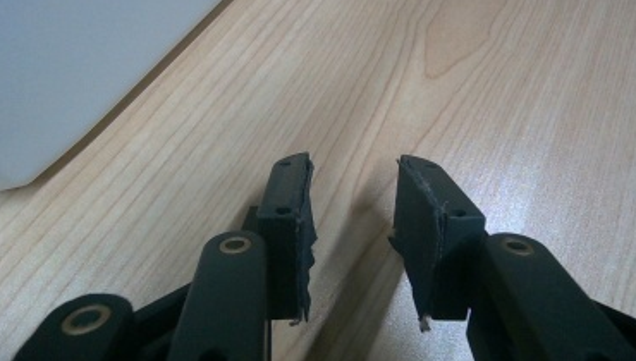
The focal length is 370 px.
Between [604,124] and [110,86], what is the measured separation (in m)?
0.164

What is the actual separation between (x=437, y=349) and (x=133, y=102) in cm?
11.9

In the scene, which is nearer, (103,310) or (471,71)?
(103,310)

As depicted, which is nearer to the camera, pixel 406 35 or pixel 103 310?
pixel 103 310

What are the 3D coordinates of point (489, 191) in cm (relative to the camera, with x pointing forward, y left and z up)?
(11.7, -5.4, -0.4)

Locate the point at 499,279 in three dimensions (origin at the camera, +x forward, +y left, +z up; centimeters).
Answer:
(6.1, -3.0, -1.6)

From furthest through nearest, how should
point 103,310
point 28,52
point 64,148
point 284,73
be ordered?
point 284,73 > point 64,148 > point 28,52 > point 103,310

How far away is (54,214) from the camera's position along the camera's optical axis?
0.108m

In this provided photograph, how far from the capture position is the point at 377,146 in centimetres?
12.2

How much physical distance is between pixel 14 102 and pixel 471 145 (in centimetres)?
12.7

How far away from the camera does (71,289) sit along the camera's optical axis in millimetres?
100

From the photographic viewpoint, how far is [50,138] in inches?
3.92

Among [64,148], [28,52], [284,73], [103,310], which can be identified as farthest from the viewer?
[284,73]

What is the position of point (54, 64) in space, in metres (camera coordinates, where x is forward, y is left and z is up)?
(0.090, 0.064, 0.028)

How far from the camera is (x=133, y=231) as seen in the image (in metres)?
0.107

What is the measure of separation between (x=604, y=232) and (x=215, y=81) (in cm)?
13.4

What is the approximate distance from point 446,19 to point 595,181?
8.0cm

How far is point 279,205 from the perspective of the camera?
0.075m

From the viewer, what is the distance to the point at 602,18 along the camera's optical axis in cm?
15.1

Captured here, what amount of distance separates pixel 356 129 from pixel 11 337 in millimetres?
111

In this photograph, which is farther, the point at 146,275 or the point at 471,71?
the point at 471,71

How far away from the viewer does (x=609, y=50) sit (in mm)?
144

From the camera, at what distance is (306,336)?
9.8cm
